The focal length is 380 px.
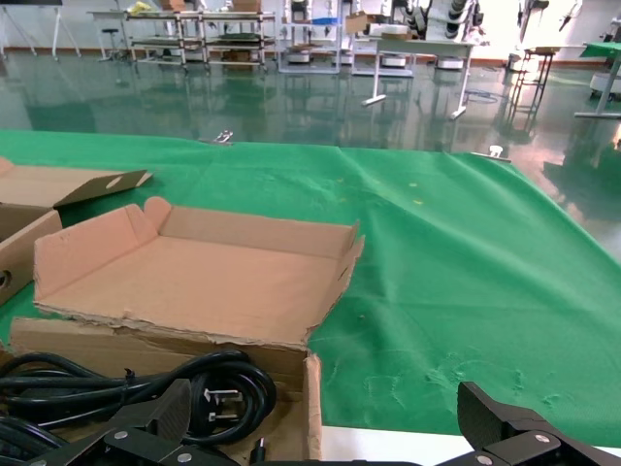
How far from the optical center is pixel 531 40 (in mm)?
4024

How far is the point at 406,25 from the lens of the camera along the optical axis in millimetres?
3125

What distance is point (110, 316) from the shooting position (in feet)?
0.957

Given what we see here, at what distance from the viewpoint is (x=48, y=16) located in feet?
15.804

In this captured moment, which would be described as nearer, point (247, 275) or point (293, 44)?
point (247, 275)

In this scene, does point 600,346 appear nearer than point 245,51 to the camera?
Yes

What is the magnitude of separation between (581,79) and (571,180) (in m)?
2.855

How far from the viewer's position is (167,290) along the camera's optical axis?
335mm

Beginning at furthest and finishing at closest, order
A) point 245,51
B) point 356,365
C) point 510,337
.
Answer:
1. point 245,51
2. point 510,337
3. point 356,365

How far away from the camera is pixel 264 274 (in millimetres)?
374

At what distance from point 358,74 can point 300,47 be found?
0.870m

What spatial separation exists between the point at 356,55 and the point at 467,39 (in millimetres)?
1681

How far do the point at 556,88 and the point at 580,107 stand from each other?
0.659 m

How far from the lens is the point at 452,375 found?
292mm

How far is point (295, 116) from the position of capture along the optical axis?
3080mm

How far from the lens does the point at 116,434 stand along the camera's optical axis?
0.328 feet

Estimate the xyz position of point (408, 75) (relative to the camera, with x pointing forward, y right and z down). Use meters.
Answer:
(4.114, 1.039, -1.738)

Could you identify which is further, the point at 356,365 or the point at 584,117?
the point at 584,117

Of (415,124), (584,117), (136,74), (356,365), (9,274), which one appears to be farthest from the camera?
(136,74)

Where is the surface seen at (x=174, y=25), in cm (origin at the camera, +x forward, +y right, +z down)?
(489.8, -179.9, -272.3)

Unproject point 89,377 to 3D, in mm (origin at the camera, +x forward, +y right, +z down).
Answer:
(259, -153, 98)

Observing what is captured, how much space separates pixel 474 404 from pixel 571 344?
250mm

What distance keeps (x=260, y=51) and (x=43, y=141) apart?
167.97 inches
